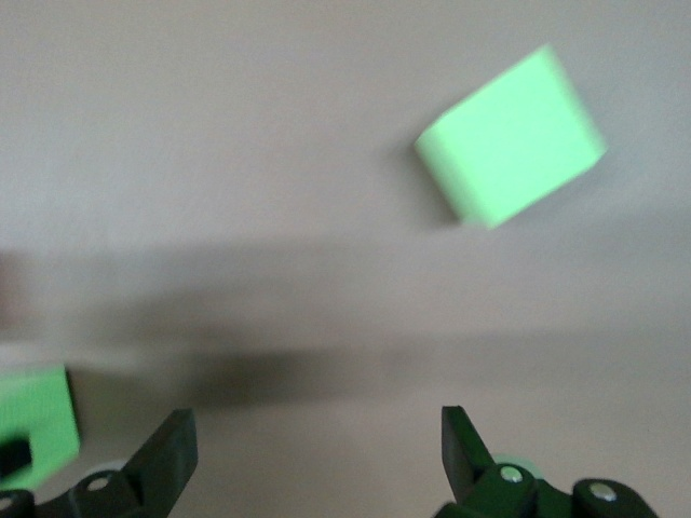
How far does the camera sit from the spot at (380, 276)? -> About 27.4 cm from the camera.
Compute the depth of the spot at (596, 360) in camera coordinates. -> 27.0 cm or so.
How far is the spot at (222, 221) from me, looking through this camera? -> The spot at (222, 221) sits about 27.7 cm away.
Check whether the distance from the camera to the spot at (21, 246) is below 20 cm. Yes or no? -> No.
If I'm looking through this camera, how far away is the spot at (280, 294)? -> Roughly 28.0 cm.
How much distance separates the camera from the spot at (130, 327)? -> Maybe 29.1 cm.
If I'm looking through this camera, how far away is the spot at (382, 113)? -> It's about 26.1 cm away.
